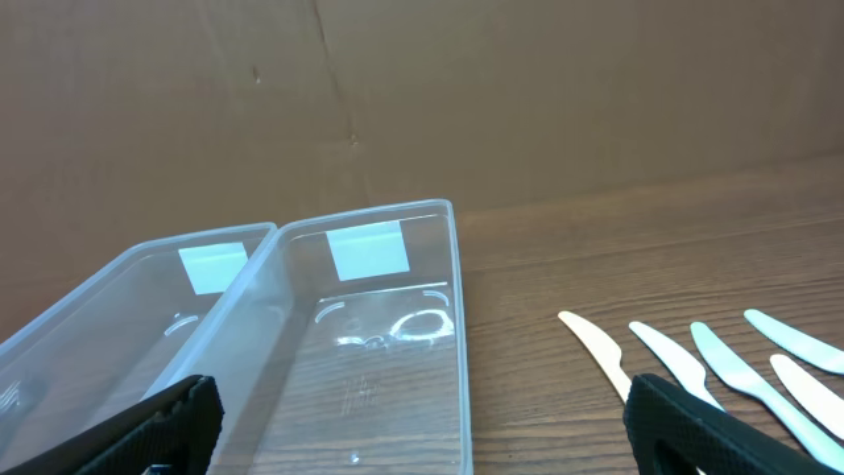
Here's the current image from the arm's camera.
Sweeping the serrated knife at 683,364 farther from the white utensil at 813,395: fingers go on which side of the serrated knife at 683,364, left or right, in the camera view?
Right

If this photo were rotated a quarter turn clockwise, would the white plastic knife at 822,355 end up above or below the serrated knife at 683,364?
Below

